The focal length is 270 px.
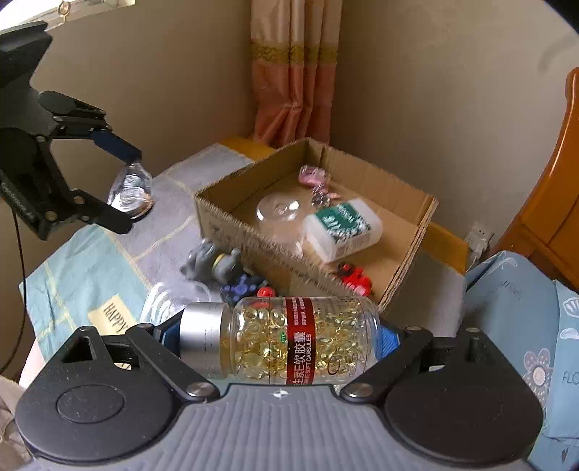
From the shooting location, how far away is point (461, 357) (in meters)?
0.063

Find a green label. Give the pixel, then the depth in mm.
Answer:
[342,226], 320 mm

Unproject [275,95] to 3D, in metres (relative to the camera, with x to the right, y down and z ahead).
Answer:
(-0.012, -0.448, 0.700)

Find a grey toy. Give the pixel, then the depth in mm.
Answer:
(214,265), 308 mm

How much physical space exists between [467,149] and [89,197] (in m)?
0.946

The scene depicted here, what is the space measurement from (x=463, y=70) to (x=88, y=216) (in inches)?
36.66

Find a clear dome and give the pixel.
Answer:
[279,212]

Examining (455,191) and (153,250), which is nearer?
(153,250)

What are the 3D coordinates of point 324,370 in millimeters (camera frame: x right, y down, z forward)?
(17, 45, 92)

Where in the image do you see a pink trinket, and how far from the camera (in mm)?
(311, 176), 432 mm

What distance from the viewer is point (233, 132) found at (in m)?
0.818

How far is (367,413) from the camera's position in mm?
48

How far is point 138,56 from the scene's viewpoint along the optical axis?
446mm

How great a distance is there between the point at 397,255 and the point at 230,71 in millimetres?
679

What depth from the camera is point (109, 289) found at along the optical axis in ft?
1.007

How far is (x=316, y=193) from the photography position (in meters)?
0.429

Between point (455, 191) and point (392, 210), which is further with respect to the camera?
point (455, 191)

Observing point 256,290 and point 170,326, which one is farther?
point 256,290

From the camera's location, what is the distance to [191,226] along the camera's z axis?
1.272 feet

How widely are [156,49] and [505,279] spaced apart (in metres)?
1.010

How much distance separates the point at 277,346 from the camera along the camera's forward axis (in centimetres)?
9.3
